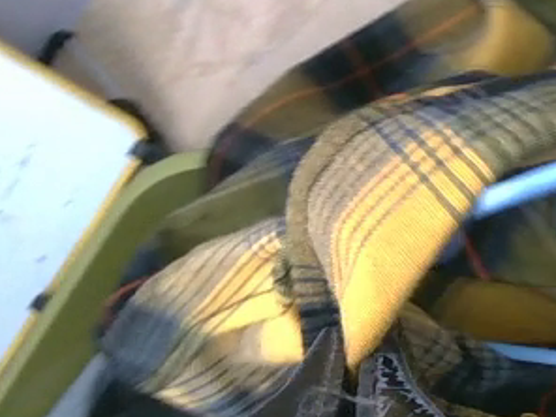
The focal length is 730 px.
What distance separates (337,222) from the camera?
12.9 cm

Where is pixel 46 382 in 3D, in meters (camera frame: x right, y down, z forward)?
(-0.119, 0.091, 0.403)

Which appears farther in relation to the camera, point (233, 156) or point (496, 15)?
point (496, 15)

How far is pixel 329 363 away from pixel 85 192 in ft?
1.48

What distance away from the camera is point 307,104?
0.34 metres

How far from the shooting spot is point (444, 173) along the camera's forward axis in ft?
0.39

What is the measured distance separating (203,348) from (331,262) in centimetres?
6.0

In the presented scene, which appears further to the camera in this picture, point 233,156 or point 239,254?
point 233,156

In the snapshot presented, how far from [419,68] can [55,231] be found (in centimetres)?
30.5

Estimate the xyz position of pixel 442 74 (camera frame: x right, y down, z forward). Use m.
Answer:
(0.087, -0.071, 0.379)

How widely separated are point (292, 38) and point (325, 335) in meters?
0.39

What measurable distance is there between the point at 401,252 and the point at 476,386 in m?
0.06

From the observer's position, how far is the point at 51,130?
20.62 inches

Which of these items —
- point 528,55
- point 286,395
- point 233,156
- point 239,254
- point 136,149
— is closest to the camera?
point 286,395

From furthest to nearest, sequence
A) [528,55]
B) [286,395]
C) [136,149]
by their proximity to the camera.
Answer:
[136,149], [528,55], [286,395]

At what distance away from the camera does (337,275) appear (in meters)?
0.13

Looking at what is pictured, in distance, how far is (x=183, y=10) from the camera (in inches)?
21.78

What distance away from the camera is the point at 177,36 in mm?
556

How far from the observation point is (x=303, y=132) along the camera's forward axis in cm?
32.2

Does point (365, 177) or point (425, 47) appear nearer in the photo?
point (365, 177)

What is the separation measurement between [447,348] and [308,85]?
0.695 ft

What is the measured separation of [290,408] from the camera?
0.323 feet

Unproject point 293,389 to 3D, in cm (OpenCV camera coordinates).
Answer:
(0.3, 2.6, 10.7)
